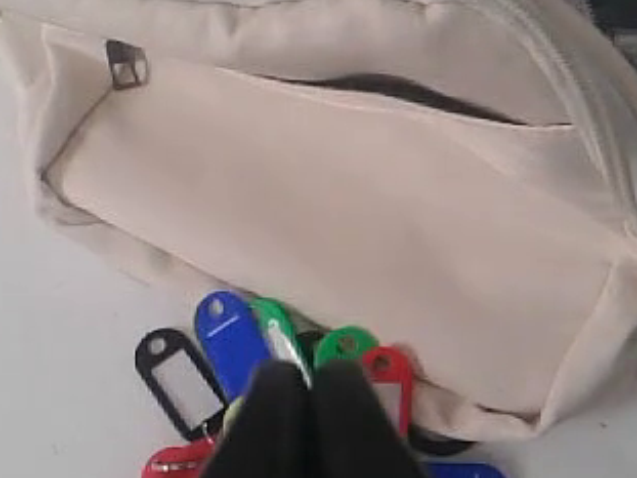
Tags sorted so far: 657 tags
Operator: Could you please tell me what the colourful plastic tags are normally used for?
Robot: Labelling keys.
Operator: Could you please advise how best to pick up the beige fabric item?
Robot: Pinch a fold of fabric gently.
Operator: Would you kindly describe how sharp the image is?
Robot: Rather soft and slightly blurry.
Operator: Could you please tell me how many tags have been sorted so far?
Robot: So far, 657 tags have been sorted.
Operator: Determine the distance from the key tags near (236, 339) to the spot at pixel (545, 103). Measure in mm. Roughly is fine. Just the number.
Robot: 154
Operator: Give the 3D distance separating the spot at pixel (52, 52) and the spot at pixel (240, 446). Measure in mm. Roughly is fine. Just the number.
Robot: 331
